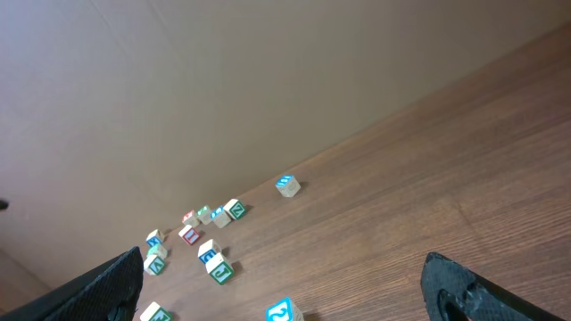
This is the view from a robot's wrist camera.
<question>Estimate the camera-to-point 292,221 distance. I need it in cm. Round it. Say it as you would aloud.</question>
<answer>Forty-seven centimetres</answer>
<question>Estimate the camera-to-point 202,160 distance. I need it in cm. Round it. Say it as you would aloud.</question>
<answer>Sixty-seven centimetres</answer>
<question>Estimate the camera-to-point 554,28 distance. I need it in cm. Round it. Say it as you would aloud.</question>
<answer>Fifty-one centimetres</answer>
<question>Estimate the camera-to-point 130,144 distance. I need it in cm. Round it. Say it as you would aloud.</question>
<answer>Sixty-six centimetres</answer>
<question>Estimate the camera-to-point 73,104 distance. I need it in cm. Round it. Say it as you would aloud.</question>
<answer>Sixty-two centimetres</answer>
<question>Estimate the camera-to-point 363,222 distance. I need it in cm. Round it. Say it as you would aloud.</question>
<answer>Thirty-eight centimetres</answer>
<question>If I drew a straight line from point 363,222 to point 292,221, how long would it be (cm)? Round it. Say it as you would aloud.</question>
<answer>Thirteen centimetres</answer>
